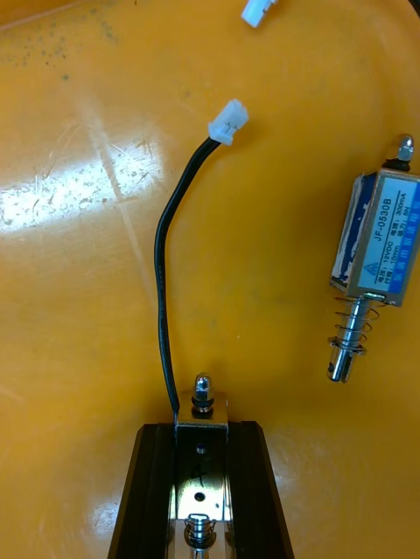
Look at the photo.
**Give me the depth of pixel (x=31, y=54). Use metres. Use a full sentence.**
The distance between the lens and pixel (x=31, y=54) is 0.088 meters.

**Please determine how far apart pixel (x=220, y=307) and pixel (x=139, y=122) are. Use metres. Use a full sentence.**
The segment joining pixel (x=220, y=307) and pixel (x=139, y=122) has a length of 0.054 meters.

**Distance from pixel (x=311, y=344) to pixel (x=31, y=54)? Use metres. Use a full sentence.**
A string stretched from pixel (x=31, y=54) to pixel (x=311, y=344) would measure 0.108 meters.

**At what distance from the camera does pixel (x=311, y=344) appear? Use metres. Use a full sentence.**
Seen from the camera, pixel (x=311, y=344) lies at a depth of 0.098 meters.

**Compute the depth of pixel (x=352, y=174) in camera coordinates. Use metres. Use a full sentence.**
From where the picture was taken, pixel (x=352, y=174) is about 0.090 meters away.

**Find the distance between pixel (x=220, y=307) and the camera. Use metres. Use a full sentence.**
Relative to the camera, pixel (x=220, y=307) sits at a depth of 0.097 meters.

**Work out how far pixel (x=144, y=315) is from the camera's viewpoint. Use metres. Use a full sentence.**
The depth of pixel (x=144, y=315) is 0.098 meters.

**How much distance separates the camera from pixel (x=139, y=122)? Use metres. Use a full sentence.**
The image puts pixel (x=139, y=122) at a depth of 0.090 meters.

